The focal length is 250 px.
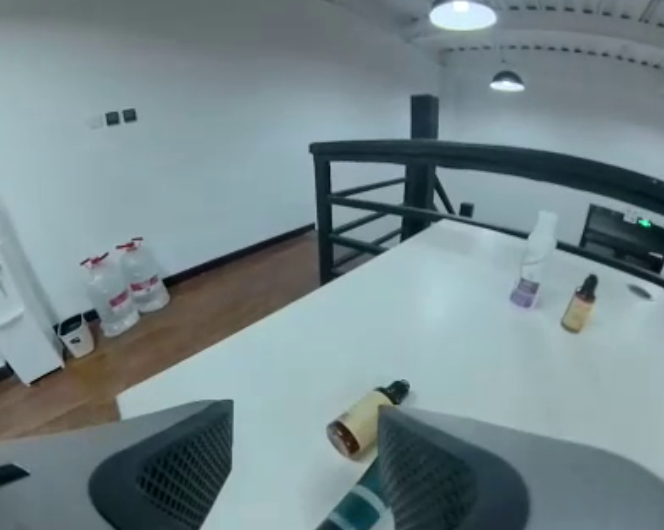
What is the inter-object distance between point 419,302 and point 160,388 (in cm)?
34.6

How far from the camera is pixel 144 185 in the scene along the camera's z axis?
62.93 inches

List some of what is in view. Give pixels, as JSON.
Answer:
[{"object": "clear bottle", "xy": [525, 271]}, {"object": "small amber dropper bottle", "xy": [581, 303]}, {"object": "dark teal bottle", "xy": [354, 518]}]

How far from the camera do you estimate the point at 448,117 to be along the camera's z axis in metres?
4.933

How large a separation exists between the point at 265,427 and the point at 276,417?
1.4 cm

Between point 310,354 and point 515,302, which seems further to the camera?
point 515,302

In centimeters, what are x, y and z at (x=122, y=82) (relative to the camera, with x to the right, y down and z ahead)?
(-142.5, -132.7, 123.2)

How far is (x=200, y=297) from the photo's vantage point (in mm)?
1802

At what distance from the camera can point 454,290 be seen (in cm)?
38.3

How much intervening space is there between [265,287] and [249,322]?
17.28 inches

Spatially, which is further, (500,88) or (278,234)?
(500,88)

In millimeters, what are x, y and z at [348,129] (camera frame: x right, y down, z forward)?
(218, -1665, 2962)

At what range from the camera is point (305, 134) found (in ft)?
8.367

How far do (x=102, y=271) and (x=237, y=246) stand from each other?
124.1cm

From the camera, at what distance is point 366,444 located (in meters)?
0.164

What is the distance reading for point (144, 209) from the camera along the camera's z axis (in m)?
1.643

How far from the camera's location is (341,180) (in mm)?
2996

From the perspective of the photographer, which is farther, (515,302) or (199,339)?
(199,339)
